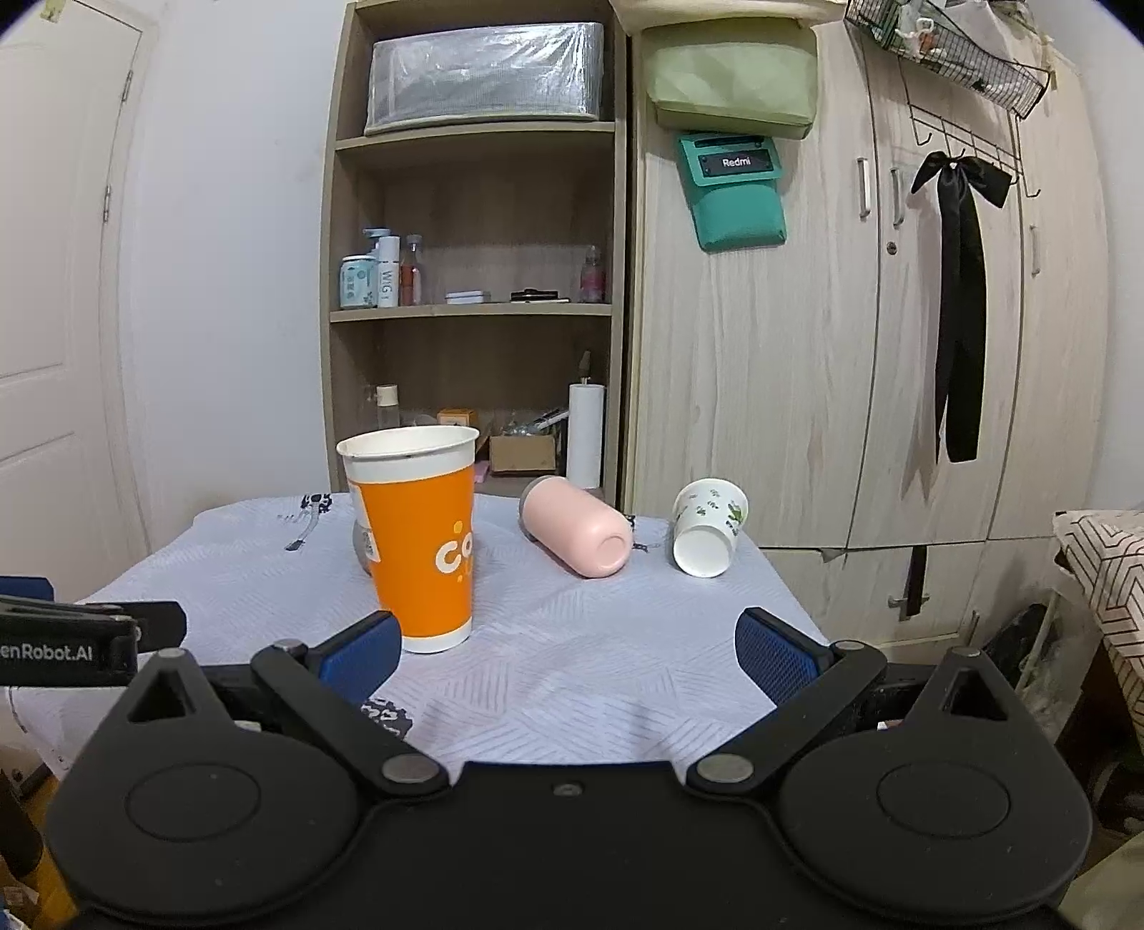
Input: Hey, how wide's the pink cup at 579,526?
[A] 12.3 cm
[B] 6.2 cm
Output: [B]
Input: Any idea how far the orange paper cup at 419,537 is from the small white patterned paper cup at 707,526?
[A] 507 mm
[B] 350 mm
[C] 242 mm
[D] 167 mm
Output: [C]
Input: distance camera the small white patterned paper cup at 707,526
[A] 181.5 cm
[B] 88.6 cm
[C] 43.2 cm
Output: [C]
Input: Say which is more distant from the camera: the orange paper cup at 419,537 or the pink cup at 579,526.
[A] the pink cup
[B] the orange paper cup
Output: [A]
